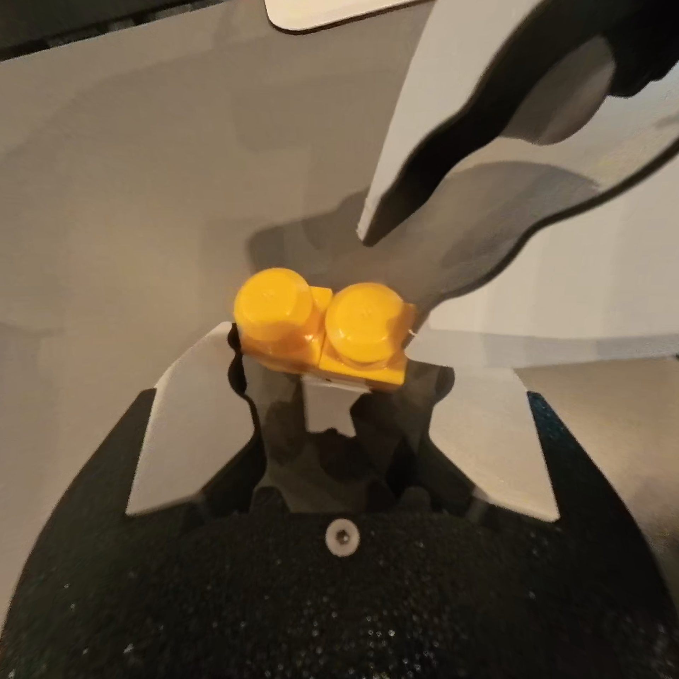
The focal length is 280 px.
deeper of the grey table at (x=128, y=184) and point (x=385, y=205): grey table at (x=128, y=184)
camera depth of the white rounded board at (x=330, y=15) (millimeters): 215
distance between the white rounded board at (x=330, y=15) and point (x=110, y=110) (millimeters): 181
